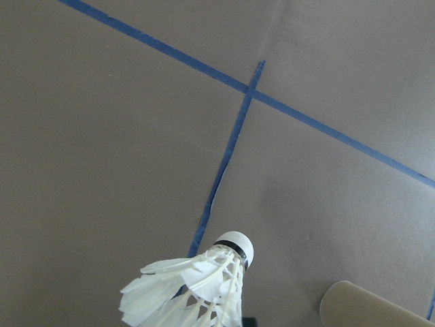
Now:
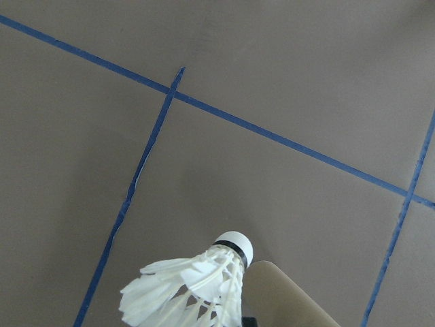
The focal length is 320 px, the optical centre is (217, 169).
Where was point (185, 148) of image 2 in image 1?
[265, 160]
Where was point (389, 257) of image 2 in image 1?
out of view
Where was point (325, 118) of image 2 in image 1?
[398, 125]
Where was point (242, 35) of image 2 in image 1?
[324, 26]
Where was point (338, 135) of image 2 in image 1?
[409, 143]
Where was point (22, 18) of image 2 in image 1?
out of view
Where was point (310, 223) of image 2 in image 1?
[384, 236]
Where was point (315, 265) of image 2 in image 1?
[387, 279]
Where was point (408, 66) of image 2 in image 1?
out of view
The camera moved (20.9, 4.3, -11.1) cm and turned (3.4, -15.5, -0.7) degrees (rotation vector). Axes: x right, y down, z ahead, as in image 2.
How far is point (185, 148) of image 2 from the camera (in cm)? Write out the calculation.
Match in image 1: (265, 160)
Lens distortion: small
With the camera's turn undone = (265, 160) rotated by (-3.4, 15.5, 0.7) degrees = (360, 180)
Shift in x = 360 - 185 = 175 px
Pixels from centre = 360 - 217 = 143 px
Depth = (focal length × move right - pixels from centre × move ahead) / shift = (320 × 20.9 - 143 × (-11.1)) / 175 = (6688 - (-1587.3)) / 175 = 8275.3 / 175 = 47.3 cm
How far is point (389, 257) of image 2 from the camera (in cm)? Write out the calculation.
Match in image 1: out of view, so can't triangulate
Estimated depth ≈ 48.4 cm
